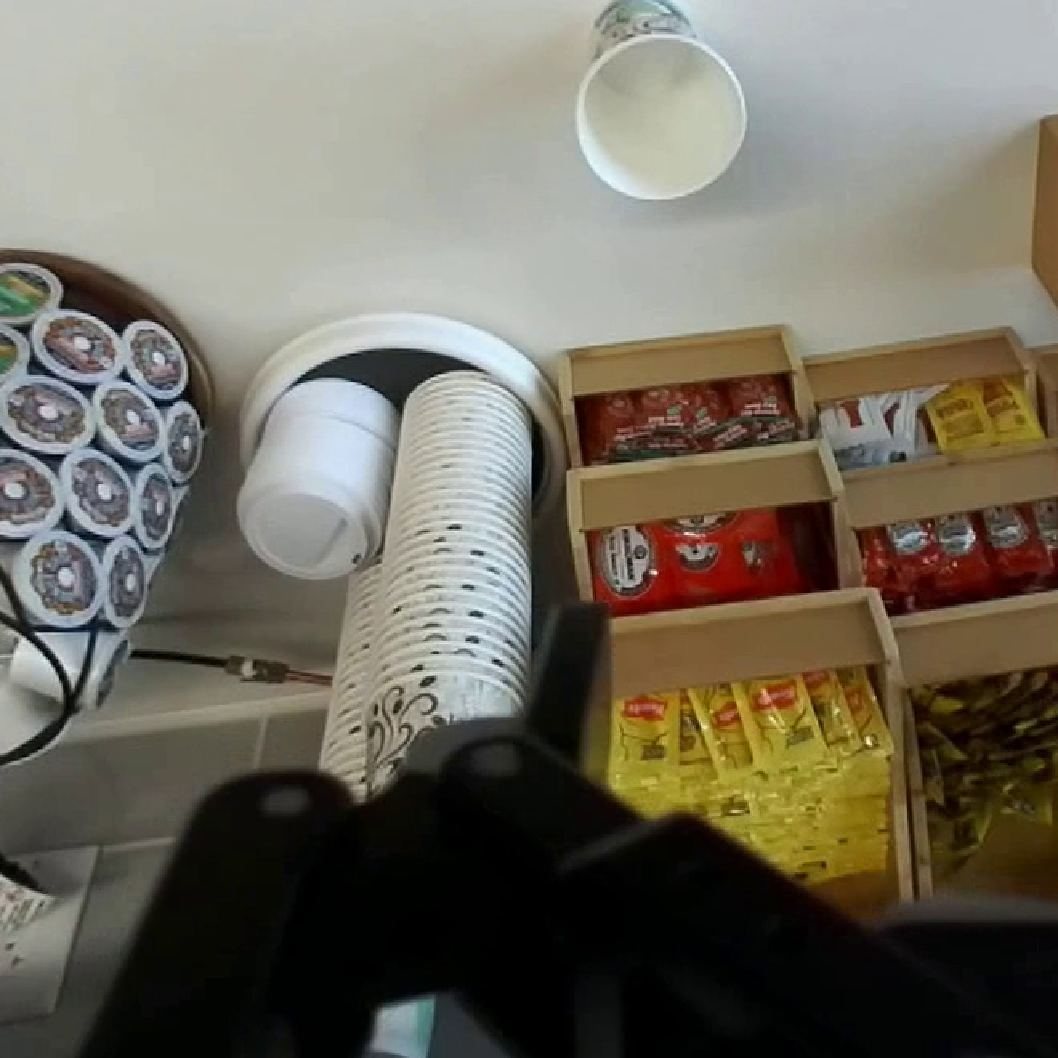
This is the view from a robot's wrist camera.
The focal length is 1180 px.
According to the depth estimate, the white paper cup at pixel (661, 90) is 59.7 centimetres from the camera.
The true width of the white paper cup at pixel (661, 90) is 8.3 centimetres.
